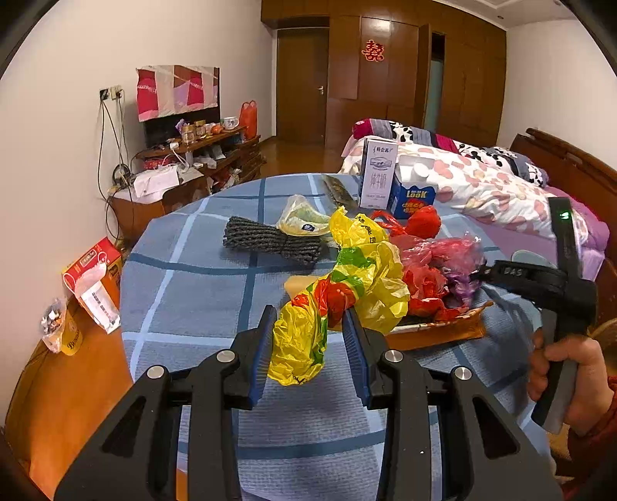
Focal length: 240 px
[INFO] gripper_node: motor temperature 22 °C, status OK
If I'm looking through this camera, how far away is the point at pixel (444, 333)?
19.3 cm

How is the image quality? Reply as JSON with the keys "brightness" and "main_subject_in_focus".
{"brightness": "bright", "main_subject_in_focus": true}

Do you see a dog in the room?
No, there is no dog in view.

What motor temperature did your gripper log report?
22 °C

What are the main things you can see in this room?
I can see a table with a blue checked cloth, shiny wrapped packets, boxes, a bed, a cabinet against the wall and a hand holding a black device.

